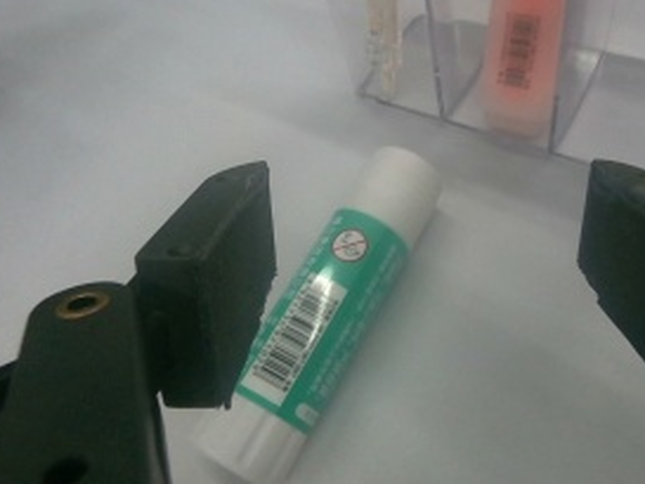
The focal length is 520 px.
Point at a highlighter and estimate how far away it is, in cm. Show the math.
Position in the image: (532, 76)
Opposite edges: (491, 20), (561, 28)
Size in pixels = sqrt((561 - 491)^2 + (28 - 20)^2) = 70 px
True size: about 2.0 cm
Distance from the camera = focal length * true size / size in pixels = 520 * 2.0 / 70 = 14.9 cm
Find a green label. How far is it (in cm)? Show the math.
Position in the image: (320, 317)
Opposite edges: (270, 408), (374, 220)
Size in pixels = sqrt((374 - 270)^2 + (408 - 220)^2) = 215 px
True size: about 5.5 cm
Distance from the camera = focal length * true size / size in pixels = 520 * 5.5 / 215 = 13.3 cm
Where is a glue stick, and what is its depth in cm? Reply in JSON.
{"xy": [251, 437], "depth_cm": 11.7}
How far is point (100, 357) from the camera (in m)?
0.058
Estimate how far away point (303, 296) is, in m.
0.134
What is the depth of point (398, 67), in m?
0.185
